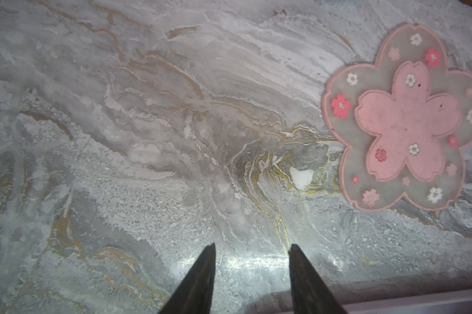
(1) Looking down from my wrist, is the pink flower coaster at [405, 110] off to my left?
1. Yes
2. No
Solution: 2
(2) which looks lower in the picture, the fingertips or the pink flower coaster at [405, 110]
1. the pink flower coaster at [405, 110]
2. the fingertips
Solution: 2
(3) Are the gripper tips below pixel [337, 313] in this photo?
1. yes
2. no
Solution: 2
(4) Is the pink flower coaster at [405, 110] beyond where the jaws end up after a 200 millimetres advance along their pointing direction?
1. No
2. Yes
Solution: 1
